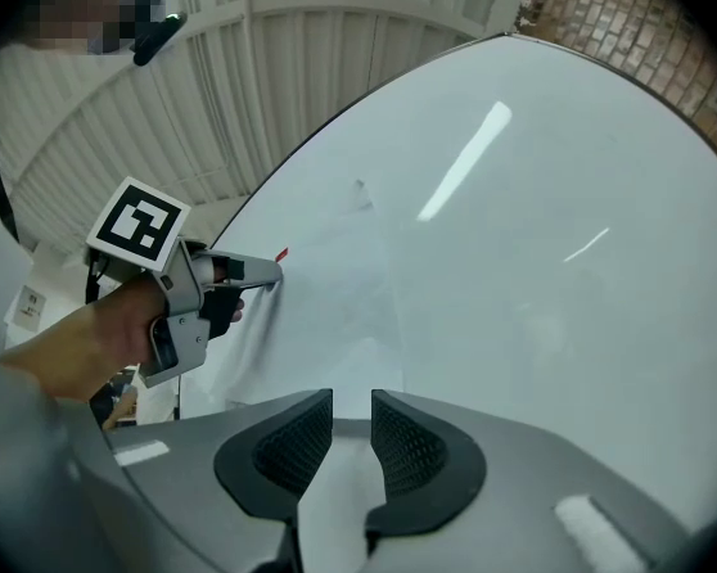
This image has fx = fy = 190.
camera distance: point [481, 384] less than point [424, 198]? yep
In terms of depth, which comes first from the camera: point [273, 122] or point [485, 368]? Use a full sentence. In the depth comparison of point [273, 122] and point [485, 368], the closer one is point [485, 368].
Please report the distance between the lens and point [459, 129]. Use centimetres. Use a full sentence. Looking through the camera, point [459, 129] is about 15.0cm away.
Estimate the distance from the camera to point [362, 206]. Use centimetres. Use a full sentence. Judging by eye, point [362, 206] is 18.9cm from the camera.
